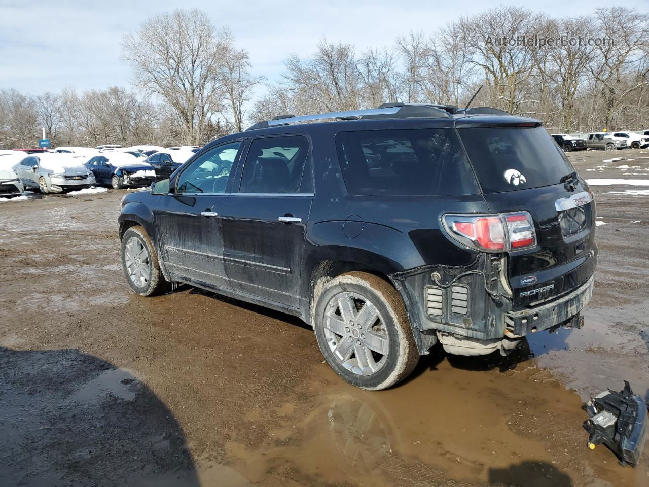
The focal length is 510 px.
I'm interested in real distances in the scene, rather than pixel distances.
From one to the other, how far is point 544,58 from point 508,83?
410 inches

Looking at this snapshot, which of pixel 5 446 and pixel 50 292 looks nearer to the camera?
pixel 5 446

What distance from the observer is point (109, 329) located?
197 inches

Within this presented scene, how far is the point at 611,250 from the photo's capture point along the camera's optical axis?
750 centimetres

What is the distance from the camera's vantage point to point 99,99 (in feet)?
225

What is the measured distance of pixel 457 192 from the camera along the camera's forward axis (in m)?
3.14

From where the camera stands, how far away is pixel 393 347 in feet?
11.2

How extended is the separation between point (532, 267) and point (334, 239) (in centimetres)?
130

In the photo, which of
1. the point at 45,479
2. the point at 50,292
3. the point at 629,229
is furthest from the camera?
the point at 629,229

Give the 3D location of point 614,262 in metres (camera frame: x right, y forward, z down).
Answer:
(3.88, 6.87, 0.25)

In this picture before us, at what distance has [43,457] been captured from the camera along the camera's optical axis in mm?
2973

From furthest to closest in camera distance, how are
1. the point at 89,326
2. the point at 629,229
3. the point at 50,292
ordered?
the point at 629,229 → the point at 50,292 → the point at 89,326

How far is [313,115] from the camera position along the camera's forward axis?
173 inches

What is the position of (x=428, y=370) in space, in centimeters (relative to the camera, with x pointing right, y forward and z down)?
(81, 401, 99)

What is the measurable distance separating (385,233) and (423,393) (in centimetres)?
120

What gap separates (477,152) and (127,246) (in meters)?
4.43

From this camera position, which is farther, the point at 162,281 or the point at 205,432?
the point at 162,281

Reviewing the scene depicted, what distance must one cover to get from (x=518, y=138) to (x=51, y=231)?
10938 mm

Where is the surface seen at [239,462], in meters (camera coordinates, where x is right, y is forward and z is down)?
(-0.48, 2.91, 1.24)

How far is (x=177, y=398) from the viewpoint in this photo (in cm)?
363

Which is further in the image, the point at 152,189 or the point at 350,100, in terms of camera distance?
the point at 350,100

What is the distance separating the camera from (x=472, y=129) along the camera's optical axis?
3293 mm

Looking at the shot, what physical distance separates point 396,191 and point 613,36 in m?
64.9
